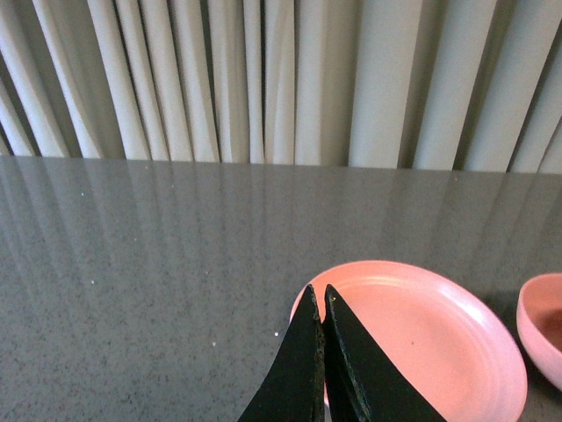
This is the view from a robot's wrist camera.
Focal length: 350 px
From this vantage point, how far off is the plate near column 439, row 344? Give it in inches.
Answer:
12.8 in
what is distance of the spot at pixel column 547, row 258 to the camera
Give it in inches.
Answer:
17.9 in
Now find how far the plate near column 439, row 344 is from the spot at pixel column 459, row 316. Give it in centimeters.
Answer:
4.3 cm
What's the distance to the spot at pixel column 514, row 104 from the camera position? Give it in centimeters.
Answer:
59.8 cm
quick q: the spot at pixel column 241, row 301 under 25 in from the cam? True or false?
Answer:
true
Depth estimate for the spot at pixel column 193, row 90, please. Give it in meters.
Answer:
0.625 m
